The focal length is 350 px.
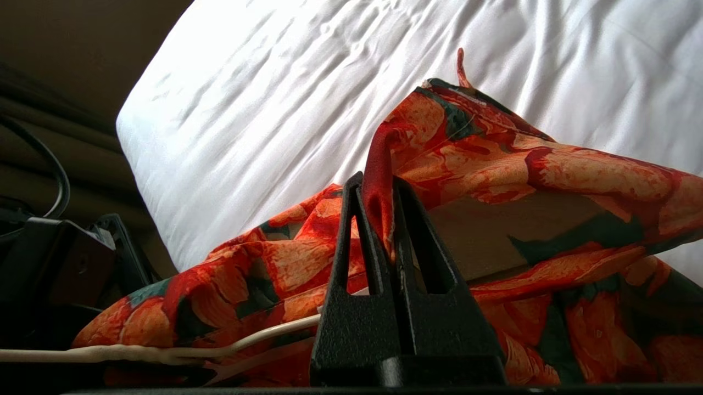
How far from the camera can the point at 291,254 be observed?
18.0 centimetres

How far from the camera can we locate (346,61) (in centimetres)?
47.0

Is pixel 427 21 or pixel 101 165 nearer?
pixel 427 21

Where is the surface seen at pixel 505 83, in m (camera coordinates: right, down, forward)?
(0.153, -0.114, 0.350)

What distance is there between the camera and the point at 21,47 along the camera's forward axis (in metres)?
1.075

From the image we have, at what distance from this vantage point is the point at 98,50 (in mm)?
1194

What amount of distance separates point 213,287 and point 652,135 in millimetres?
333

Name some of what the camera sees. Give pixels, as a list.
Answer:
- shirt (494,180)

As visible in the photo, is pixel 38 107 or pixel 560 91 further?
pixel 38 107

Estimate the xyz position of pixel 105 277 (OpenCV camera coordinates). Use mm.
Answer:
(-135, 44, 192)

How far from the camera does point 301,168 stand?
1.484ft

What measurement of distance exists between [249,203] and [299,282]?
0.330 metres

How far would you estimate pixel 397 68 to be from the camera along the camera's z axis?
16.67 inches

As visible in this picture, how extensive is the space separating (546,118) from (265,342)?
0.995 ft

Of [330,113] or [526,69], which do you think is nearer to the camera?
[526,69]

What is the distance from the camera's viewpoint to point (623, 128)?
28.5 cm

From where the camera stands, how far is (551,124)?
316 mm

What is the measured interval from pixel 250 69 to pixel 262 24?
0.086 meters
